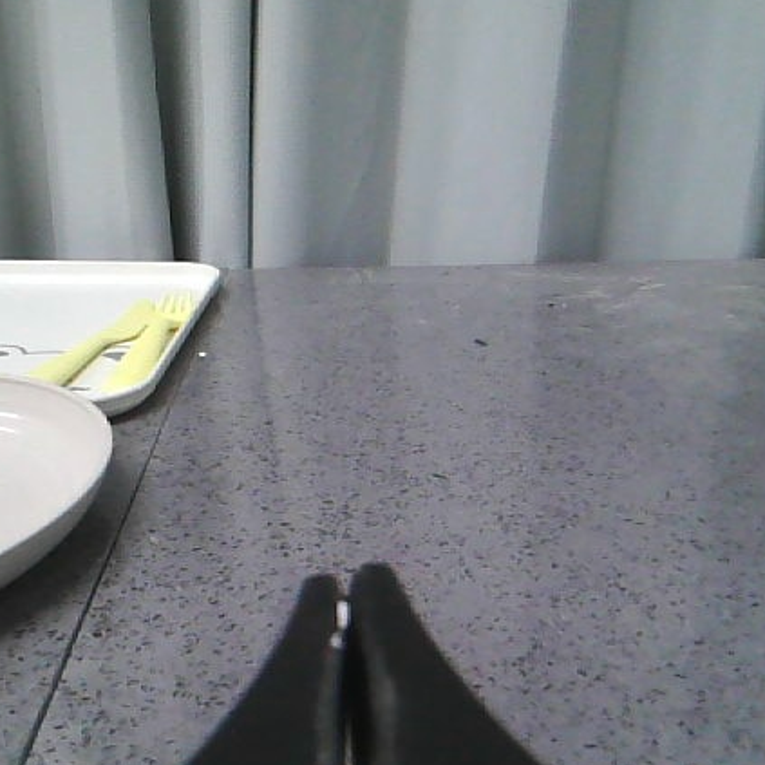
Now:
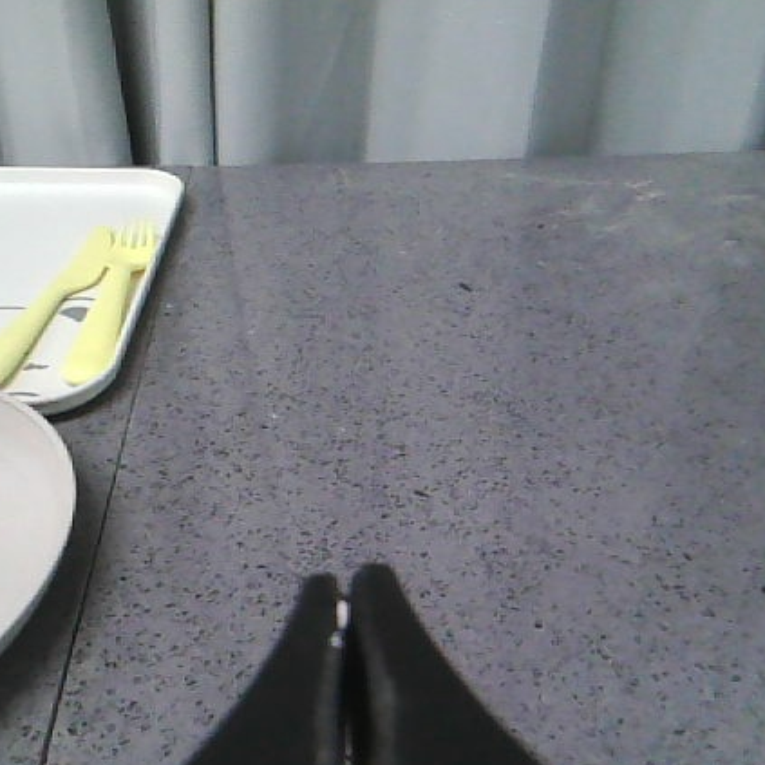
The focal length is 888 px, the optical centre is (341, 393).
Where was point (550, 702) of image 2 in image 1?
[568, 619]
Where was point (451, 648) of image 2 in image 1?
[469, 580]
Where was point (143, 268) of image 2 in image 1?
[180, 325]
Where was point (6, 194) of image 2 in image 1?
[58, 283]
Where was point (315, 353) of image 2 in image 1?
[339, 384]
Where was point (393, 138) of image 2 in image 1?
[413, 248]
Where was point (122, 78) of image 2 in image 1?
[169, 192]
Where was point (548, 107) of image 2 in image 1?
[555, 219]
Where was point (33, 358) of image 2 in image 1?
[76, 384]
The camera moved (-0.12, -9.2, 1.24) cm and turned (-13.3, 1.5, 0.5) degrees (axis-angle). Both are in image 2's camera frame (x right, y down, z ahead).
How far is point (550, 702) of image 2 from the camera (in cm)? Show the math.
Match in image 1: (568, 619)
Lens distortion: small
Without the rotation = (568, 619) rotated by (13.3, -1.5, -0.5) degrees = (538, 406)
Shift in y = 406 − 702 = -296 px
Pixels from centre = 406 − 393 = 13 px
Depth = (focal length × move down − pixels from centre × move ahead) ÷ shift = (888 × (-9.2) − 13 × 1.24) ÷ (-296) = (-8169.6 − 16.12) ÷ (-296) = -8185.72 ÷ (-296) = 27.7 cm
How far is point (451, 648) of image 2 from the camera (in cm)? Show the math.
Match in image 1: (469, 580)
Lens distortion: small
Without the rotation = (469, 580) rotated by (13.3, -1.5, -0.5) degrees = (444, 370)
Shift in y = 370 − 648 = -278 px
Pixels from centre = 370 − 393 = -23 px
Depth = (focal length × move down − pixels from centre × move ahead) ÷ shift = (888 × (-9.2) − (-23) × 1.24) ÷ (-278) = (-8169.6 − (-28.52)) ÷ (-278) = -8141.08 ÷ (-278) = 29.3 cm
